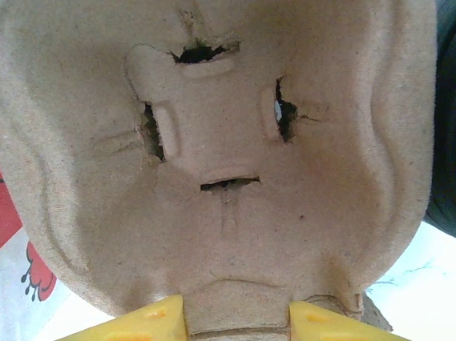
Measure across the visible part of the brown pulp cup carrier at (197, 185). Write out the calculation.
Real span ≈ 10.2 cm
Edge pixels: (7, 185), (429, 185)
Apparent span = 429 − 7 = 422 px
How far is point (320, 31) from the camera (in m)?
0.077
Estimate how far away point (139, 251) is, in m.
0.097
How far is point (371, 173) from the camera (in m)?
0.075
